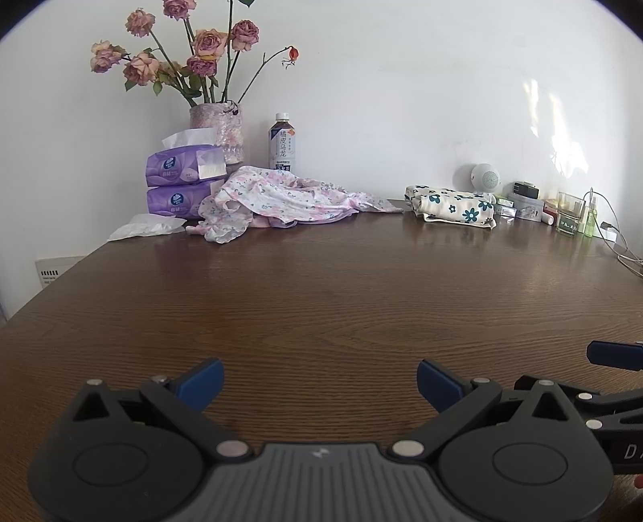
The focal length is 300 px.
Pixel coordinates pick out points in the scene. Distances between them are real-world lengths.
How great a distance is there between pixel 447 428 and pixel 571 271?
0.488 metres

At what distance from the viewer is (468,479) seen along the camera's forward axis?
46 millimetres

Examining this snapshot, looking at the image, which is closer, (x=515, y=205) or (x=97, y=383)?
(x=97, y=383)

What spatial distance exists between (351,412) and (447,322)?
0.130 m

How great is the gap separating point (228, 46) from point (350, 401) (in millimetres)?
652

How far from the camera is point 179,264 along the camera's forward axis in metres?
0.340

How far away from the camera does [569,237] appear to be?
22.75 inches

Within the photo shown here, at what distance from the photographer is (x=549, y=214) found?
68.1 centimetres

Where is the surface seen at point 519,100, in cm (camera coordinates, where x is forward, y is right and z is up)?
(59.9, 58.2, 56.1)

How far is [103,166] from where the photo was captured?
673 mm

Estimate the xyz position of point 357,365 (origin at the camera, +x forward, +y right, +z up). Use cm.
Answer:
(19.5, 2.4, -5.0)

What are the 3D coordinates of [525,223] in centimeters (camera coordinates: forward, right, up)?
(64.4, 53.8, 18.0)

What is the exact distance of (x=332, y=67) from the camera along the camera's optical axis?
0.590 meters

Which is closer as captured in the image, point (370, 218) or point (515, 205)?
point (370, 218)

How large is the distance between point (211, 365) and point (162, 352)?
0.332 feet

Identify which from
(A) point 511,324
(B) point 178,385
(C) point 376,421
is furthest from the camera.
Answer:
(A) point 511,324

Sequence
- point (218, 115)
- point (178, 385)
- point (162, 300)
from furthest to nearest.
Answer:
point (218, 115)
point (162, 300)
point (178, 385)

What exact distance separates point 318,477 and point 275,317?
7.81 inches

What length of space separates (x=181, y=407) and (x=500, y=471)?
0.082 meters

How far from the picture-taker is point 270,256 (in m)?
0.363

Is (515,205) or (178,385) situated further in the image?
(515,205)

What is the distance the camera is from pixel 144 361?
0.607 feet

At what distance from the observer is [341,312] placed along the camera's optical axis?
0.827 feet
